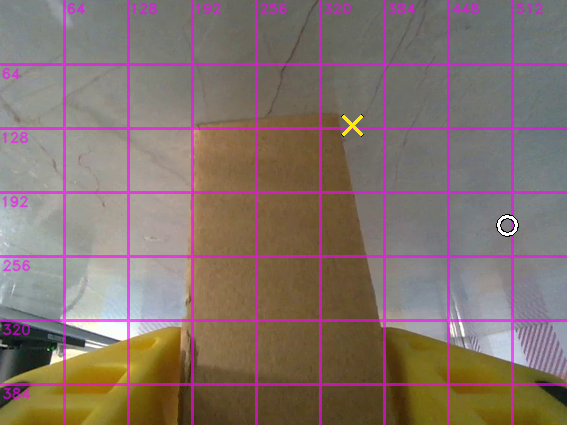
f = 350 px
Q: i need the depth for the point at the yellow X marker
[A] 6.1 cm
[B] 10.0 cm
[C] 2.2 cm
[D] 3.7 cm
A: B
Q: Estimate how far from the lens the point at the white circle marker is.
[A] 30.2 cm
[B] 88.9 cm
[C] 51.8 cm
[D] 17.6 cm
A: D
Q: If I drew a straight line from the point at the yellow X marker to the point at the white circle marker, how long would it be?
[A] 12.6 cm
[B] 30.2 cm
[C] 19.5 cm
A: A
